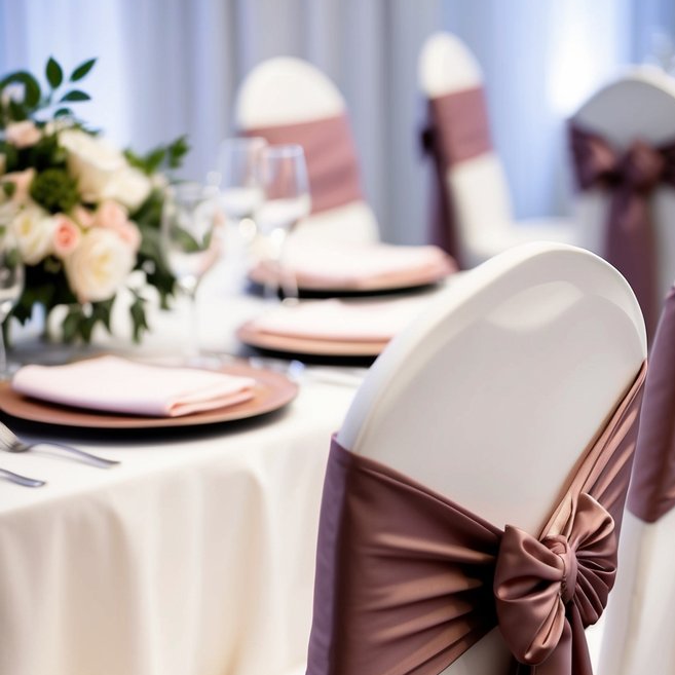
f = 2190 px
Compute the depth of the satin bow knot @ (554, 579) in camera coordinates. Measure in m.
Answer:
Its depth is about 1.56 m.
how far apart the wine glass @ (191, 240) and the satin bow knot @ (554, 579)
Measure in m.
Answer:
My estimate is 0.72 m.
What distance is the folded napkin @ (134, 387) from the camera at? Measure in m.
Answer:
Around 1.98 m.
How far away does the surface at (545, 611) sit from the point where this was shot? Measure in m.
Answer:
The camera is 1.56 m from the surface at (545, 611).
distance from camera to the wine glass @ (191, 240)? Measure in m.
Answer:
Close to 2.12 m.
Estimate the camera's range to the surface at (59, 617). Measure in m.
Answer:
Roughly 1.82 m.
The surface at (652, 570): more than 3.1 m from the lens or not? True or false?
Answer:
False
